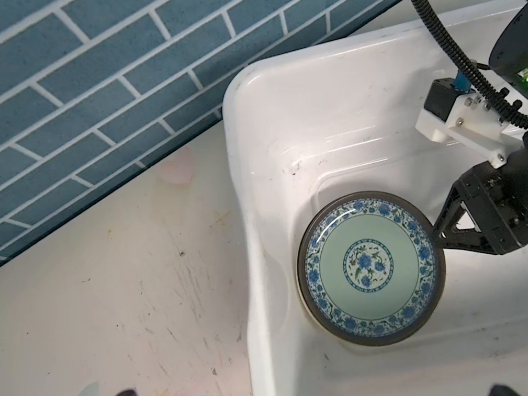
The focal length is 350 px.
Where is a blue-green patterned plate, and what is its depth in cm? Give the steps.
Location: (368, 257)
Edges: (298, 268), (444, 268)
Apparent span = 444 − 298 = 146 px
Physical span ≈ 15.2 cm
Distance = focal length × physical span / apparent span = 350 × 15.2 / 146 = 36.4 cm
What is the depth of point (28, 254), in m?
0.460
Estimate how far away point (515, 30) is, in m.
0.201
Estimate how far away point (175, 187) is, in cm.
46.1
